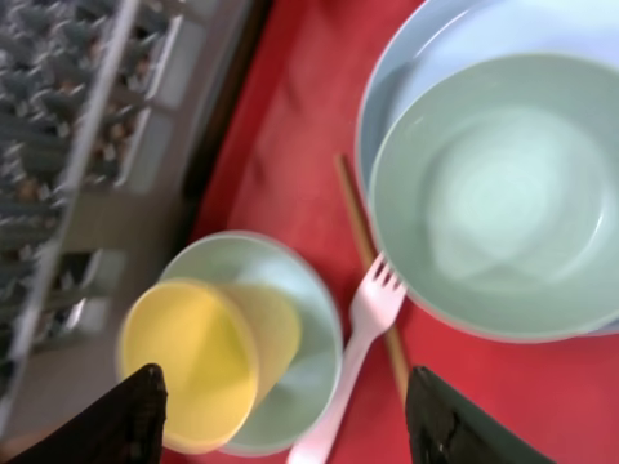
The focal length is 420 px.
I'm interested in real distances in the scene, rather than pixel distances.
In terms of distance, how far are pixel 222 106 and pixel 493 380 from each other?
22.1cm

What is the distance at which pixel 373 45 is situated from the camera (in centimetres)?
24.5

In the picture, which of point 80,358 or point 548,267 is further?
point 80,358

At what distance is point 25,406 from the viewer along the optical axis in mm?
223

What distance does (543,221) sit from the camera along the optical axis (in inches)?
8.47

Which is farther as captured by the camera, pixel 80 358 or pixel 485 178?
pixel 80 358

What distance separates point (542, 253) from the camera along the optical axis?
215 mm

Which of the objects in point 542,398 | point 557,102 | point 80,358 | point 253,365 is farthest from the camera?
point 80,358

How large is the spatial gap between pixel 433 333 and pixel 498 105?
0.124 m

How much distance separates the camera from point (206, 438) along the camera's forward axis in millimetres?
182

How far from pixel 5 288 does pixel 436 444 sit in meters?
0.346

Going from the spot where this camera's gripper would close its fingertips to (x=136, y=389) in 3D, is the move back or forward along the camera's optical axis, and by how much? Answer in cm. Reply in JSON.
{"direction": "back", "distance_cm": 1.8}

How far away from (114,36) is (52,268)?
11.7 centimetres

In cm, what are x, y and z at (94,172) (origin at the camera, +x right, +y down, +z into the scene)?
(-10.8, -3.0, 20.3)

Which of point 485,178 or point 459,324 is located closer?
point 459,324

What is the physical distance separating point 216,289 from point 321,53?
15.9 cm

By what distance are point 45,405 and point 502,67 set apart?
0.982 ft

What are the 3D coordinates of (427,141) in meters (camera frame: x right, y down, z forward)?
(0.060, -0.046, 0.216)

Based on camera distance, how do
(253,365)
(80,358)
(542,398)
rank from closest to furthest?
(253,365) < (542,398) < (80,358)

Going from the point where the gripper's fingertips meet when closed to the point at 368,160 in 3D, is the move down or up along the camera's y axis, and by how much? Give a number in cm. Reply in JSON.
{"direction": "up", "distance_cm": 7.4}

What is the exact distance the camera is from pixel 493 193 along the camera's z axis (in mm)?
223

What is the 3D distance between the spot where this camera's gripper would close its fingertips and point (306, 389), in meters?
0.142

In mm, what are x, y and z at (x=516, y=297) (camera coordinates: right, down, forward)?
(101, 32, 211)

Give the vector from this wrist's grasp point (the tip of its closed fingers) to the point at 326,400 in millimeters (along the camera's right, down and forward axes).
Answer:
(14, 49, 114)

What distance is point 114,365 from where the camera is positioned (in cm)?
27.7

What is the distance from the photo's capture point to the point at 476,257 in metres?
0.224

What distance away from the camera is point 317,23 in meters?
0.256
